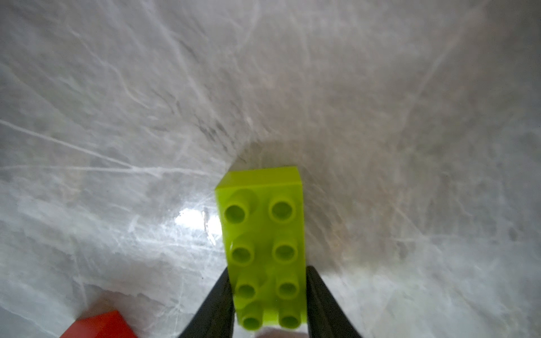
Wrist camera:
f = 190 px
Query: offset fingertips→the lime brick, gripper frame, all three axes
Use cm. Round it.
Result: 0 centimeters right, 2 centimeters up and 1 centimeter back
